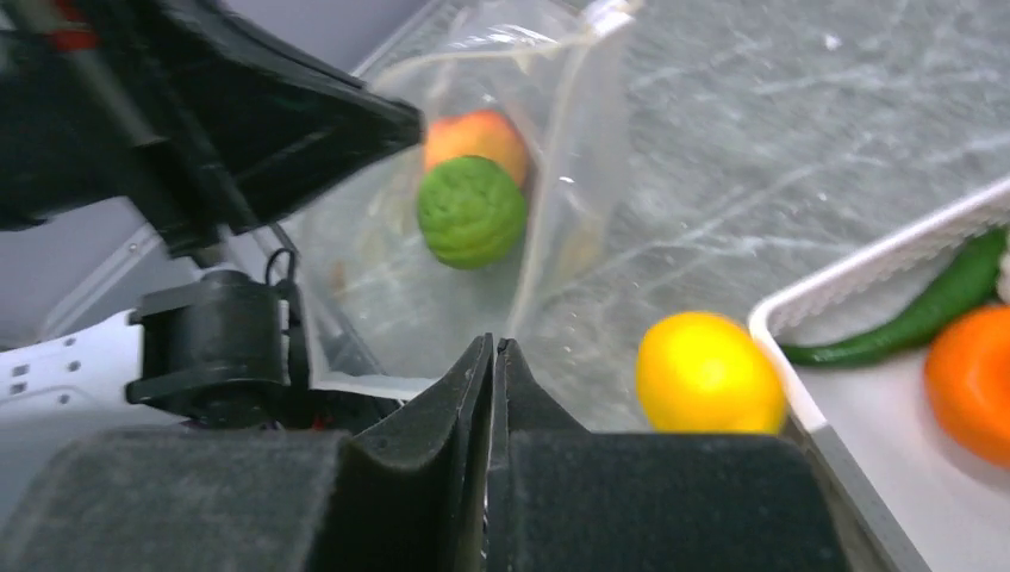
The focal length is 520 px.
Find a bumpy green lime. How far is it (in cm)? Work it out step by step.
Pixel: (472, 203)
Endpoints: (445, 160), (495, 260)
Apparent span = √((495 - 445)² + (260 - 160)²) = 112 px
Physical span ≈ 7.2 cm
Distance = focal length × physical span / apparent span = 520 × 7.2 / 112 = 33.4 cm
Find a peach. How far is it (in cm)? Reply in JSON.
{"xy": [478, 134], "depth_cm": 37.2}
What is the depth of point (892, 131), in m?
0.363
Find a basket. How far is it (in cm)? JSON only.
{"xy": [927, 495], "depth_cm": 28.8}
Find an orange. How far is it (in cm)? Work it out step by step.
Pixel: (706, 375)
Endpoints: (636, 371), (777, 373)
Apparent span = √((777 - 636)² + (373 - 371)²) = 141 px
Physical span ≈ 6.0 cm
Distance = focal length × physical span / apparent span = 520 × 6.0 / 141 = 22.1 cm
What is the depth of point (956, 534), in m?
0.279
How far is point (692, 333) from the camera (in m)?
0.234
